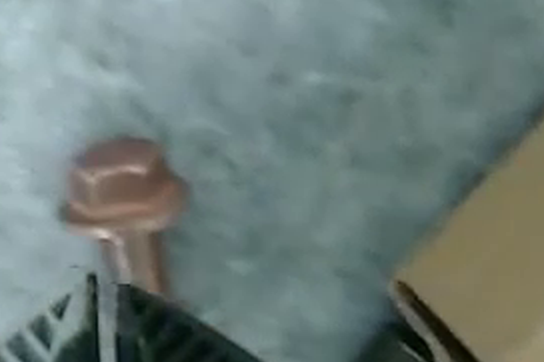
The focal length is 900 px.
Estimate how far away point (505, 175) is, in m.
0.152
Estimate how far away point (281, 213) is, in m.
0.155
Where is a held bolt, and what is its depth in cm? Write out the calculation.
Pixel: (123, 191)
Opposite edges: (64, 198), (175, 221)
Size in pixels = √((175 - 64)² + (221 - 198)²) = 113 px
Actual size ≈ 1.8 cm
Distance from the camera = focal length · actual size / size in pixels = 900 · 1.8 / 113 = 14.3 cm
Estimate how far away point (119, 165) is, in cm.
13.9
